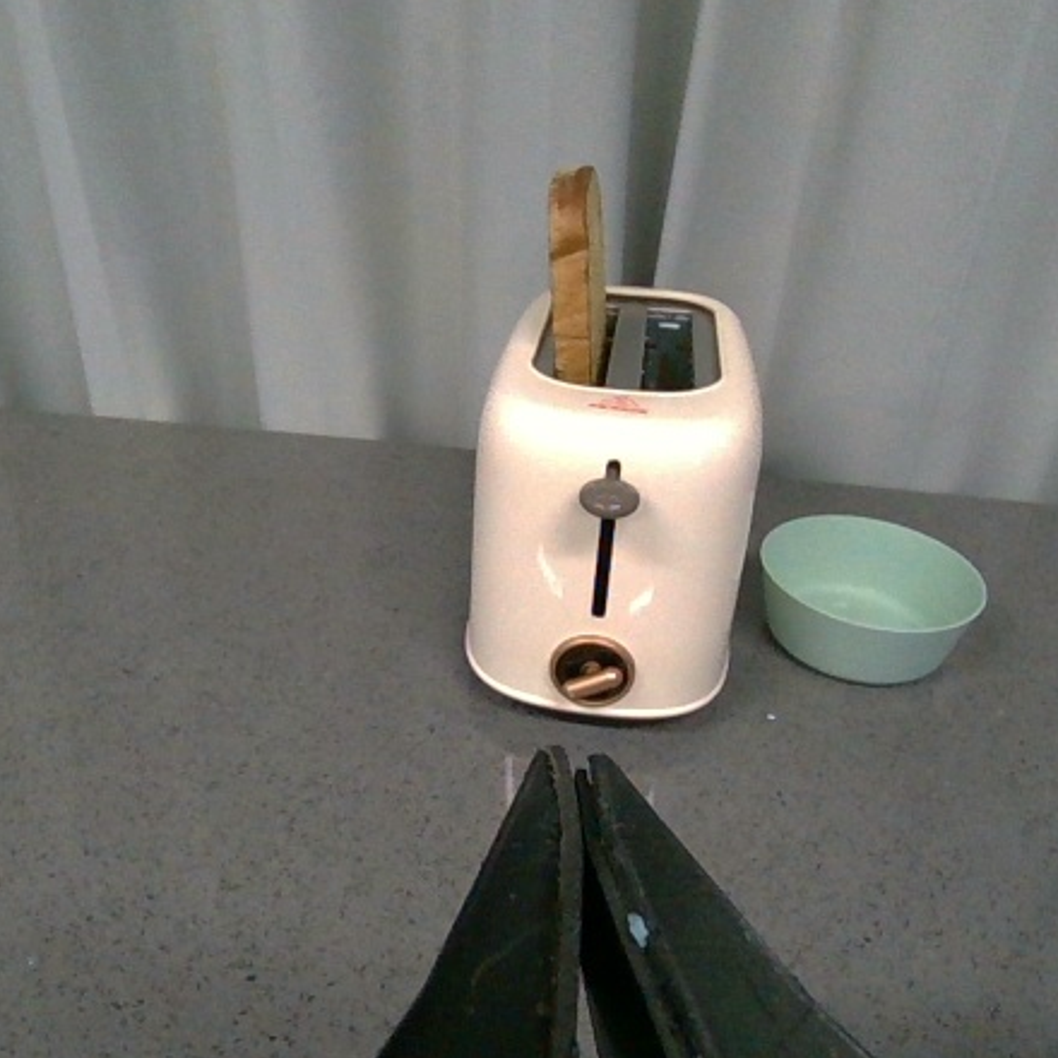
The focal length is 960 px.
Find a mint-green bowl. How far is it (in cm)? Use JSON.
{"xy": [874, 599], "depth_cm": 57.2}
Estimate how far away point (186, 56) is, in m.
0.644
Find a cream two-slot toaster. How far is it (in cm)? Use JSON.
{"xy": [611, 484], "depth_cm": 38.0}
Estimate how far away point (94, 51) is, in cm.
64.0
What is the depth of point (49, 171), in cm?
67.6
